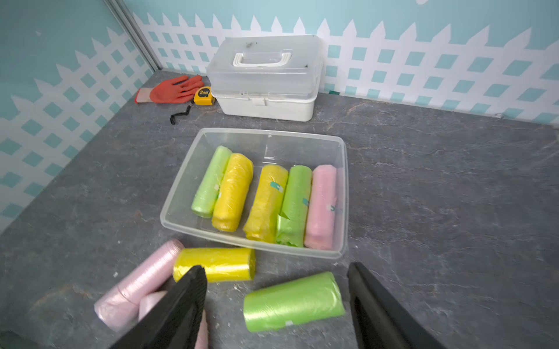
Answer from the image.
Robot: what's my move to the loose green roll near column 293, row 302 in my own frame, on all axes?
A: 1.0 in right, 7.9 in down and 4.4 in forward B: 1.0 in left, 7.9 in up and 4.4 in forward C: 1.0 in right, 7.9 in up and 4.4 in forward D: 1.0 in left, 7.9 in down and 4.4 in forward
A
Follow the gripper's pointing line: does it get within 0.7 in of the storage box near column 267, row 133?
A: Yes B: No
B
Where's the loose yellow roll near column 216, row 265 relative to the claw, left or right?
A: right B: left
B
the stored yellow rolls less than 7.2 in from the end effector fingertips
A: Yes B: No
B
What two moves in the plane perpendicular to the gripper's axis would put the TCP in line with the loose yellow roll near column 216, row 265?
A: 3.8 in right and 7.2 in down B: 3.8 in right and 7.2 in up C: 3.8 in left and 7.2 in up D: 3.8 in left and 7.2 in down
D
